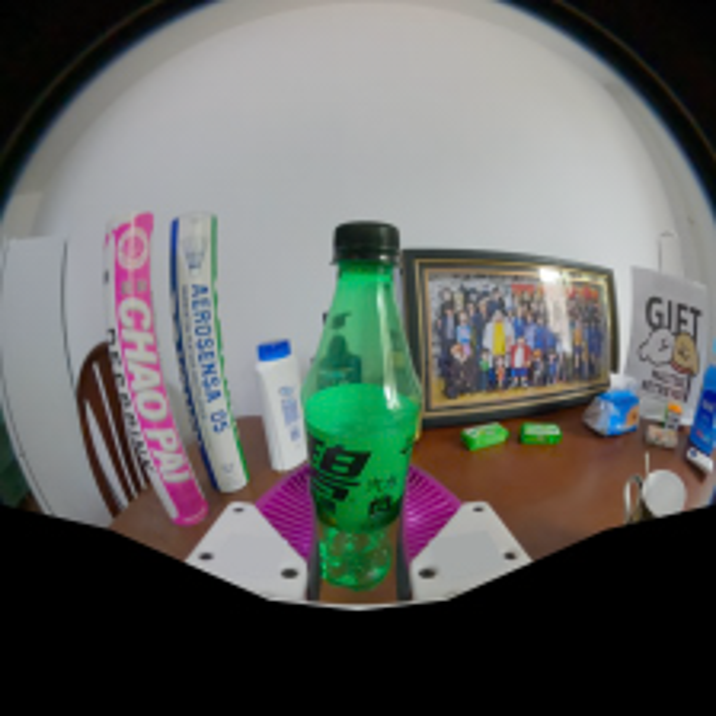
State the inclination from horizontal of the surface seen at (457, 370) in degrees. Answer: 80
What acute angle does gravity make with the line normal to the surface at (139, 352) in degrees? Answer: 90
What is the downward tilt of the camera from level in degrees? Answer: 13
